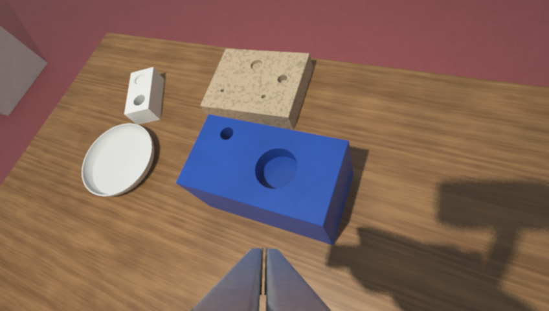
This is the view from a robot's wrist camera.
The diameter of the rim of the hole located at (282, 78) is 1.2 centimetres.
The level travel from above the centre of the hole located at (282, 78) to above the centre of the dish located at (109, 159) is 23.9 centimetres.
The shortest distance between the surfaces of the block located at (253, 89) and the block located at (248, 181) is 3.6 centimetres.
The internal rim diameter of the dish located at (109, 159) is 10.1 centimetres.
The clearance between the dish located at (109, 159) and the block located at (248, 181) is 9.8 centimetres.
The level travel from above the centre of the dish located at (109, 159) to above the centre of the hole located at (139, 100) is 8.3 centimetres.
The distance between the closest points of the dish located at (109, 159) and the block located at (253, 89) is 7.9 centimetres.
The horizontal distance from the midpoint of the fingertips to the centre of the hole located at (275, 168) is 9.6 centimetres.
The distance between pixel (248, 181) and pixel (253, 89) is 15.2 centimetres.
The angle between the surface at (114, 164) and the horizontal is 0 deg.
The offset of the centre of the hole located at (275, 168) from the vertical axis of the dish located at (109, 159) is 24.3 centimetres.
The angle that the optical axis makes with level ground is 60 deg.
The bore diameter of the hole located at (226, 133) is 1.4 centimetres.
